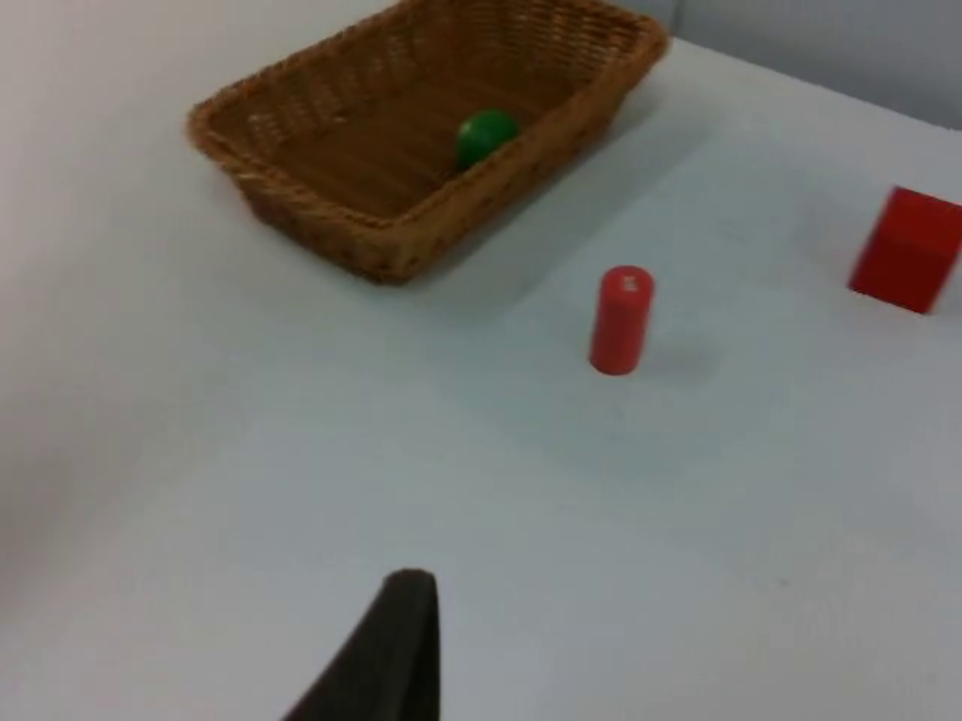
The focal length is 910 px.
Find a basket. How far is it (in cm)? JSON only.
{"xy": [335, 143], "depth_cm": 64.5}
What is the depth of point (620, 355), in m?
0.509
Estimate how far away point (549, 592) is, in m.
0.430
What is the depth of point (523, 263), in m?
0.583
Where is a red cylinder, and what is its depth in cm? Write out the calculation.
Location: (626, 292)
Endpoints: (595, 316), (645, 324)
Apparent size = √((645 − 595)² + (324 − 316)²) = 51 px
Physical size ≈ 2.7 cm
Depth = focal length × physical size / apparent size = 910 × 2.7 / 51 = 48.2 cm
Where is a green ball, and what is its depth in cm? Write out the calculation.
Location: (486, 131)
Endpoints: (457, 151), (509, 116)
Apparent size = √((509 − 457)² + (151 − 116)²) = 63 px
Physical size ≈ 4.1 cm
Depth = focal length × physical size / apparent size = 910 × 4.1 / 63 = 59.2 cm
